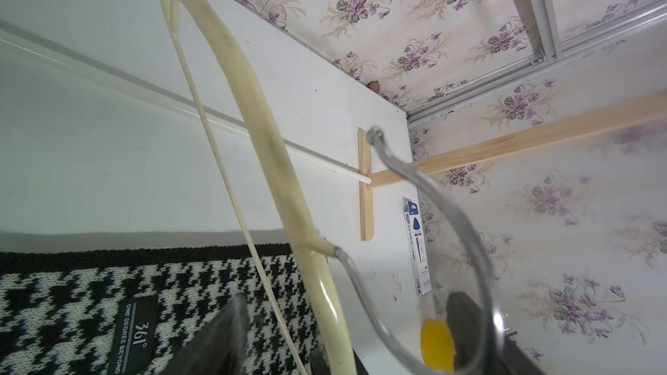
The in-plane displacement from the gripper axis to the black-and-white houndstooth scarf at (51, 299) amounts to 0.23m left and 0.09m down.
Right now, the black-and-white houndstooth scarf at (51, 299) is 0.26m from the gripper tips.
